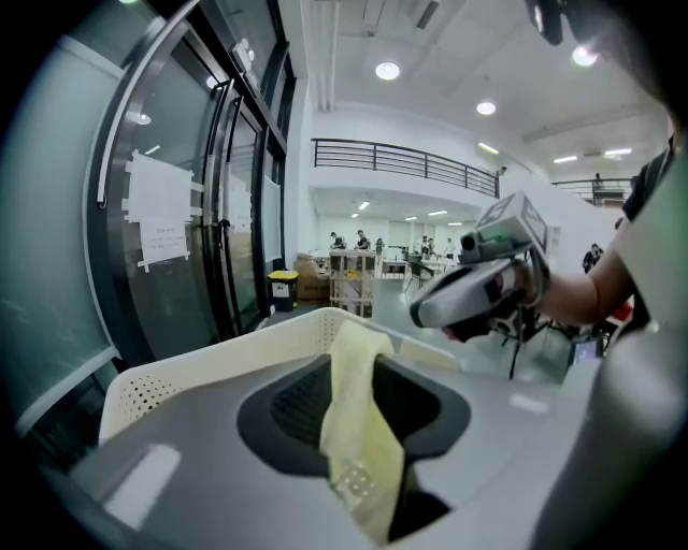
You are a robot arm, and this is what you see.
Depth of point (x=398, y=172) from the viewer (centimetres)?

388.6 centimetres

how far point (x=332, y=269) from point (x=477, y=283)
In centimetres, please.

193.6 centimetres

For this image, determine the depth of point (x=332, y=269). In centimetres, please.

202.6 centimetres

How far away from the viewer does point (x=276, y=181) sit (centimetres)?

259.6 centimetres

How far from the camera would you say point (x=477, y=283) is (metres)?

0.118 metres

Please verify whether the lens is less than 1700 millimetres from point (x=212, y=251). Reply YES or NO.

YES

